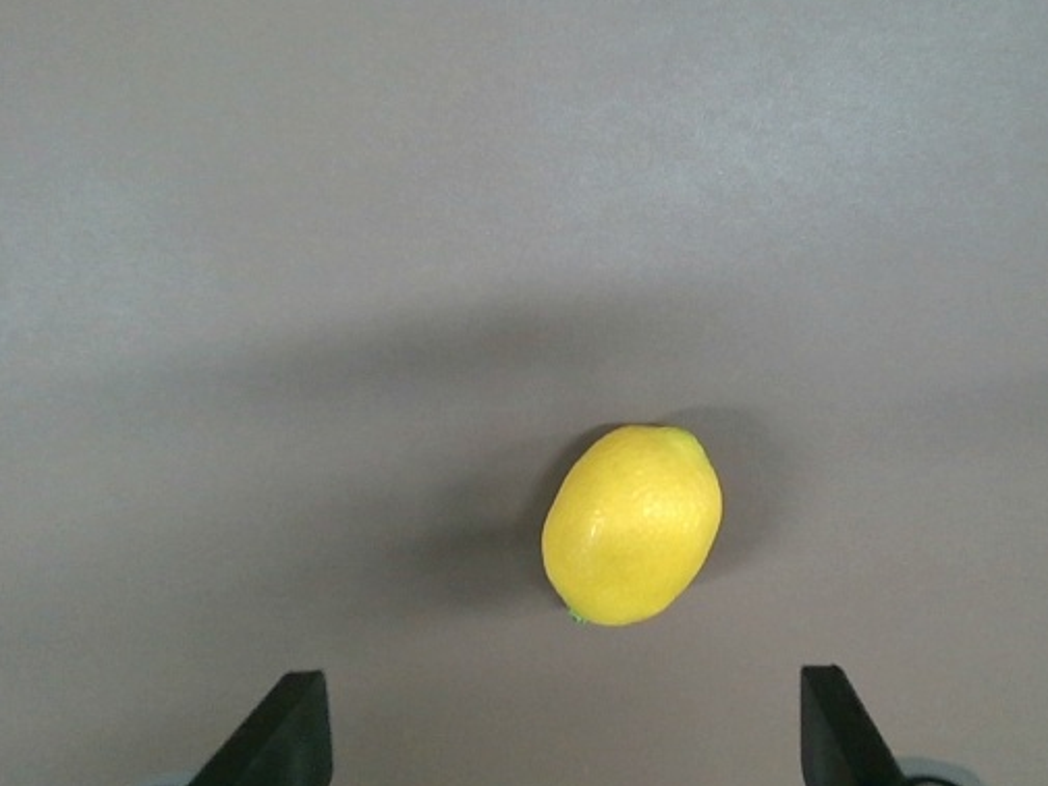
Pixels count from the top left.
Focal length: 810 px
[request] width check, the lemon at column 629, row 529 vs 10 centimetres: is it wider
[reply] no
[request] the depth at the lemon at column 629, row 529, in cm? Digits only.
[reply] 29.9
